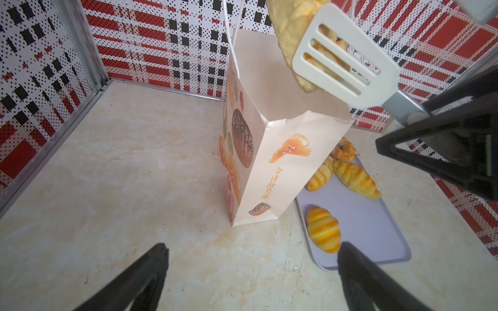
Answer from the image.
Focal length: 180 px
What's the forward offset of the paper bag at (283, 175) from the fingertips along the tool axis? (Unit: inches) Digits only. 5.8
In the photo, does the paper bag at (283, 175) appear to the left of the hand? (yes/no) no
